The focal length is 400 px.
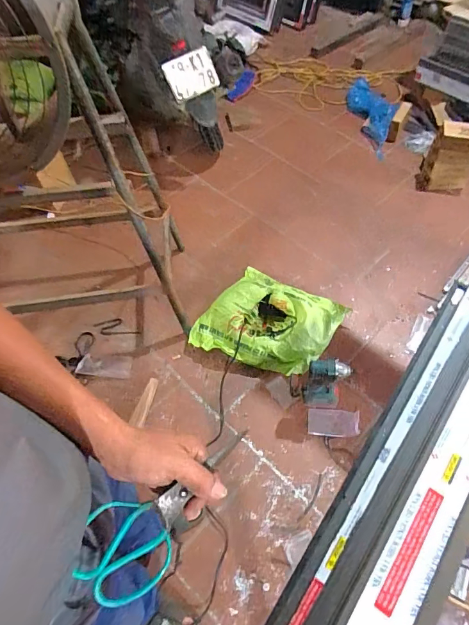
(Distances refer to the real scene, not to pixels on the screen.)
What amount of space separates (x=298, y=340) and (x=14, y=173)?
95.9 centimetres

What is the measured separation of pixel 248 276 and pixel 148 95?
938 mm

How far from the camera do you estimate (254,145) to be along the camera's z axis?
83.59 inches

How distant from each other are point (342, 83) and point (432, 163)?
834 millimetres

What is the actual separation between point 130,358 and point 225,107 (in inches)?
57.76

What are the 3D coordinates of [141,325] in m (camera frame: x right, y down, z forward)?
(-0.346, 0.053, 1.551)

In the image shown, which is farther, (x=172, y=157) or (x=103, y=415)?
(x=172, y=157)

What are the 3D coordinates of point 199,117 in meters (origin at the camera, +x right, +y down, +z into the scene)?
(-0.142, -0.826, 1.747)

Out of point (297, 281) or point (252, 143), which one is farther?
point (252, 143)

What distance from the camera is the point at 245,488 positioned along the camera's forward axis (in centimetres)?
123.9

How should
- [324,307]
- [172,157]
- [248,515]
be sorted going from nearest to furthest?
[248,515] → [324,307] → [172,157]

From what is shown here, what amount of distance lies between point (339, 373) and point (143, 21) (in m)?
1.444

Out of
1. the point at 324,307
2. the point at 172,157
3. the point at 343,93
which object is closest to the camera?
the point at 324,307

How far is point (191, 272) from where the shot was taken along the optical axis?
5.483 ft

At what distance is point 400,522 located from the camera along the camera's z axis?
36.5 cm

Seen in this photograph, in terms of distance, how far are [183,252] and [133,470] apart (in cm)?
138.2

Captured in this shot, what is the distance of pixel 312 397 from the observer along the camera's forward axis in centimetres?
130.8

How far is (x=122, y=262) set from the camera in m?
1.796

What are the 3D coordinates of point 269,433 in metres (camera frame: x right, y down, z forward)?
(0.121, 0.414, 1.339)

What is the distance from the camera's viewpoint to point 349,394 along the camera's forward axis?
1.390 metres

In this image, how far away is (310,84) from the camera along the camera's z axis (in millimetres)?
2317

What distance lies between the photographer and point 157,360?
4.871 feet

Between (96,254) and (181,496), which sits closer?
(181,496)
